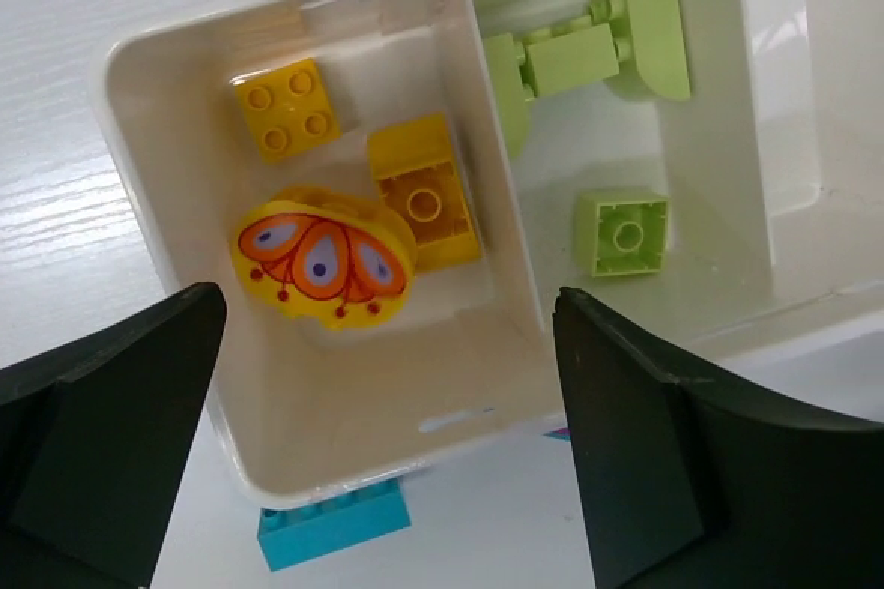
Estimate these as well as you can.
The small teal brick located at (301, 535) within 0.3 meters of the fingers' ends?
yes

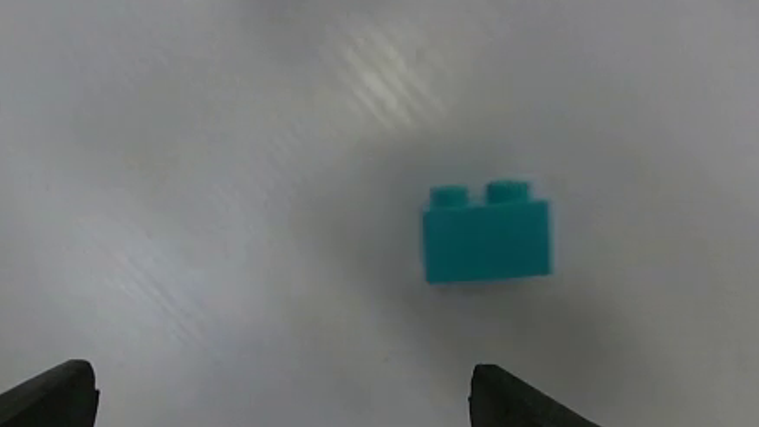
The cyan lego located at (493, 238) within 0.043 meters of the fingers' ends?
no

